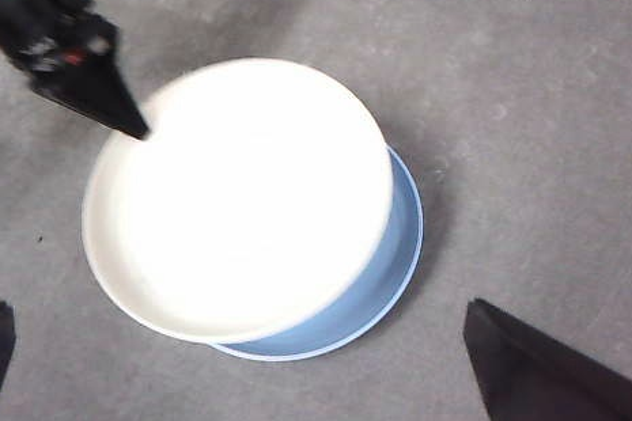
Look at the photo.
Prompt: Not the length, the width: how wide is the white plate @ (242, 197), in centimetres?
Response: 22.5 centimetres

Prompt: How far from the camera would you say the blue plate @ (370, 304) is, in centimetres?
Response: 40.3 centimetres

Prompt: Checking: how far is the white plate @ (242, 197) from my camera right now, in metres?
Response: 0.391 metres

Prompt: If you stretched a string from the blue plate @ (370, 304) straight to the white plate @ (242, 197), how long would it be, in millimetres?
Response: 111 millimetres

